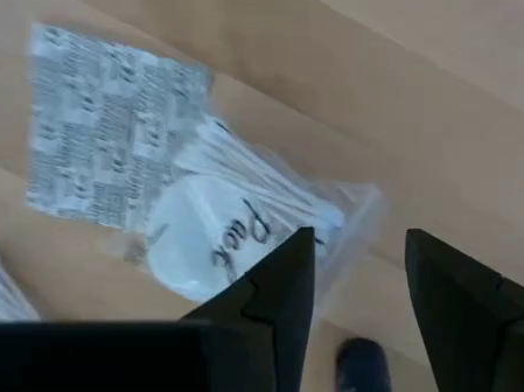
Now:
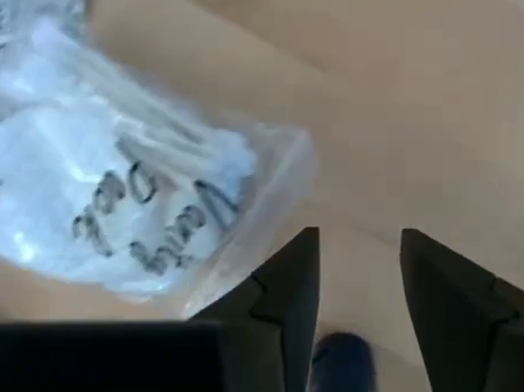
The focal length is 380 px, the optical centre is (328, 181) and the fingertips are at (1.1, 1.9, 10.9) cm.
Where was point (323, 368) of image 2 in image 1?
[344, 368]
